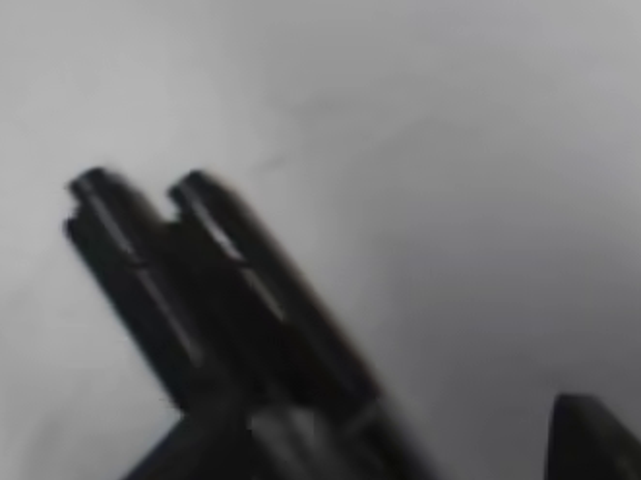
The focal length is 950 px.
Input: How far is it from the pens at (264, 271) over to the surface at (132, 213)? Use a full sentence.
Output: A string stretched from the pens at (264, 271) to the surface at (132, 213) would measure 2.5 centimeters.
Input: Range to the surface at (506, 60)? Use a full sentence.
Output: The estimated depth of the surface at (506, 60) from the camera is 17.4 centimeters.
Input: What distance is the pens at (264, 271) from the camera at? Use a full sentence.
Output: The depth of the pens at (264, 271) is 16.6 centimeters.
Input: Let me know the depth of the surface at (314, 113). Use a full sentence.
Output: The range from the camera to the surface at (314, 113) is 17.3 centimeters.
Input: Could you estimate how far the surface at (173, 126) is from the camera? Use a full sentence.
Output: Looking through the camera, the surface at (173, 126) is about 17.2 centimeters away.
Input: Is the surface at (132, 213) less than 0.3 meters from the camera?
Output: yes
